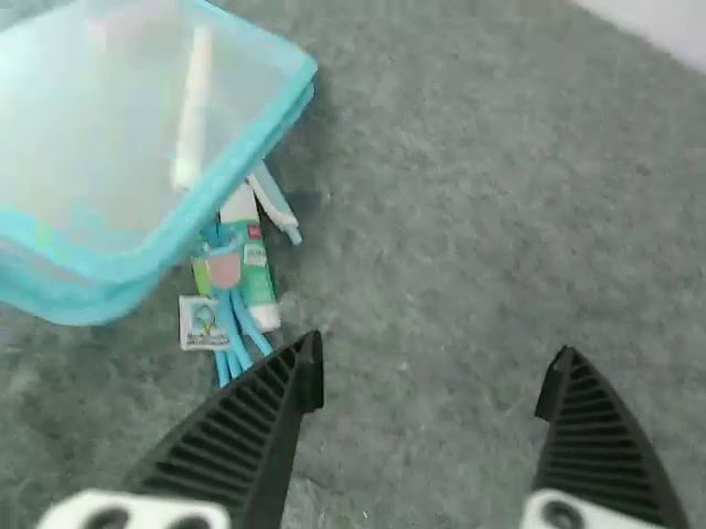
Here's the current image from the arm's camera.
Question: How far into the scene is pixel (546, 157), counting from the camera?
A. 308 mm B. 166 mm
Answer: A.

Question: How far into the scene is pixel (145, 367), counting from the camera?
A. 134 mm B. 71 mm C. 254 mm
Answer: C.

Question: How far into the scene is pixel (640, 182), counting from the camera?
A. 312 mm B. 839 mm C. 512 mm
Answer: A.

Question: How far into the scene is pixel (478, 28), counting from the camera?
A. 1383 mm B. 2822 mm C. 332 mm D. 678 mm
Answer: C.

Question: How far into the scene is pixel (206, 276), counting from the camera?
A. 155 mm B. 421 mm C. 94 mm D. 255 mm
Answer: D.

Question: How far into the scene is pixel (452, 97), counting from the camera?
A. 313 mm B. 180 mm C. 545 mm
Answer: A.

